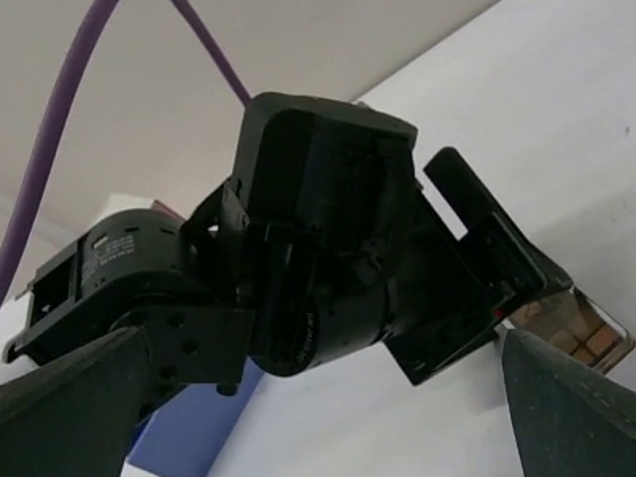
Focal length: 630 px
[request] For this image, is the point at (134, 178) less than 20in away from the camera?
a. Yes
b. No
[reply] b.
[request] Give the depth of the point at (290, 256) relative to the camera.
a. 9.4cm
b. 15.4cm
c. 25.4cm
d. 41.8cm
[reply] c.
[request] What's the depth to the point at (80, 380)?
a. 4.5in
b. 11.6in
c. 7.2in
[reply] a.
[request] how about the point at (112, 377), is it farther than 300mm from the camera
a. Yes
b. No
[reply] b.
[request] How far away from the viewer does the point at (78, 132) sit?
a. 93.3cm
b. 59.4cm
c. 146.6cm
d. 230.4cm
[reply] a.
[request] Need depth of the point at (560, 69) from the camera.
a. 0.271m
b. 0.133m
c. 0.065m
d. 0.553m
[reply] d.
